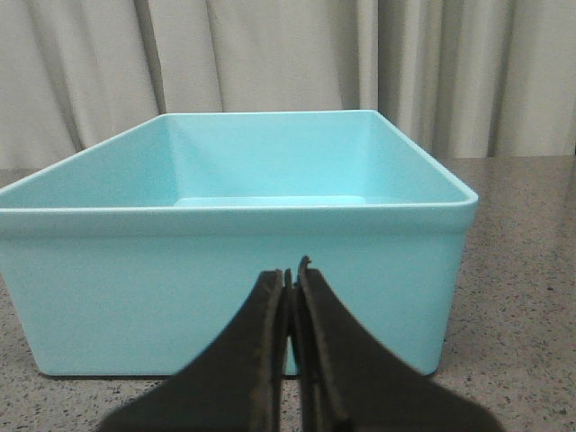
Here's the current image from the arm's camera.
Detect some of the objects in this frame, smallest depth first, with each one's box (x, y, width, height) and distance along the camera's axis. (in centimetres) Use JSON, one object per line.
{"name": "light blue plastic bin", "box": [0, 111, 477, 264], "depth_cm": 20.7}
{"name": "beige curtain", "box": [0, 0, 576, 168], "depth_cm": 67.7}

